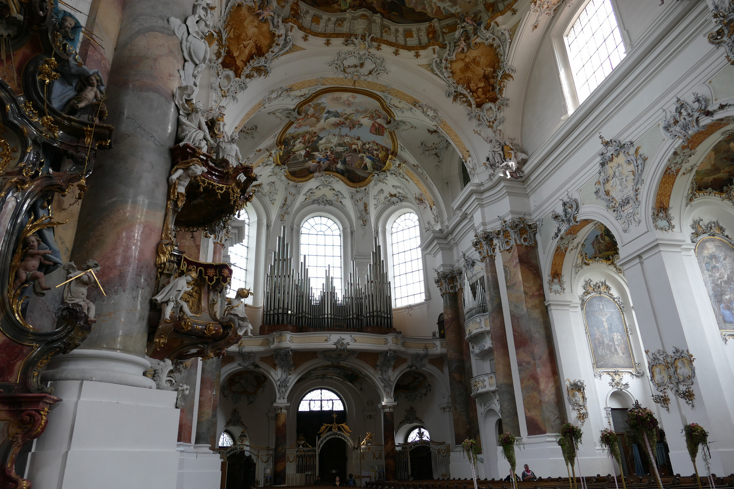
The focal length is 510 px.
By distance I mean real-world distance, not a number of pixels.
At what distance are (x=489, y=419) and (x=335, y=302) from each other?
6.73 m

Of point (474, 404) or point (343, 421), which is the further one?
point (343, 421)

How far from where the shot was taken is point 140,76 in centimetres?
522

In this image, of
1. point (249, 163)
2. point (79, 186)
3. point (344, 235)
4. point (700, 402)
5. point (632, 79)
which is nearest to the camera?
point (79, 186)

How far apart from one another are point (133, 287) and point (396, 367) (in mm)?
14008

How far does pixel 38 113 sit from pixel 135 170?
0.97 metres

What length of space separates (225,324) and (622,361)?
10.6 metres

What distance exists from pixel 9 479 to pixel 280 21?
1175 centimetres

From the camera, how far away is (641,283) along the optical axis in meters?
9.39

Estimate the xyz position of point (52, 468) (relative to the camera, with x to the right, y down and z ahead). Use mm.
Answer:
(-2109, 1507, 3432)

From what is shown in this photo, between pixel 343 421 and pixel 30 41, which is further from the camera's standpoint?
pixel 343 421

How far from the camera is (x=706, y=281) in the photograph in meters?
10.2

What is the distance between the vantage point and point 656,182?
9.28m

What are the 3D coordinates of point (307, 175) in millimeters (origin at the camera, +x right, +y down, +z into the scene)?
(-2295, -2664, 19844)

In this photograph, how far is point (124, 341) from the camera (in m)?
4.20

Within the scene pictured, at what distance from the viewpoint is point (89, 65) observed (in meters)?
4.98

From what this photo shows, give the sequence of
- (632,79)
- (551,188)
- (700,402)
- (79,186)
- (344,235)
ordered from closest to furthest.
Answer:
(79,186) → (700,402) → (632,79) → (551,188) → (344,235)

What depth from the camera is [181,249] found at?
860 centimetres

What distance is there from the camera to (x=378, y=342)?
55.9ft

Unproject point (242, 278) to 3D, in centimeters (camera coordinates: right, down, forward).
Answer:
(-478, 129, 1956)

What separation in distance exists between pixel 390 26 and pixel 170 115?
398 inches

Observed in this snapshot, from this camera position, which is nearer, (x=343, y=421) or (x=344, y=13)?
(x=344, y=13)

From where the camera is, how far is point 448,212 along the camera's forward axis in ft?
57.1
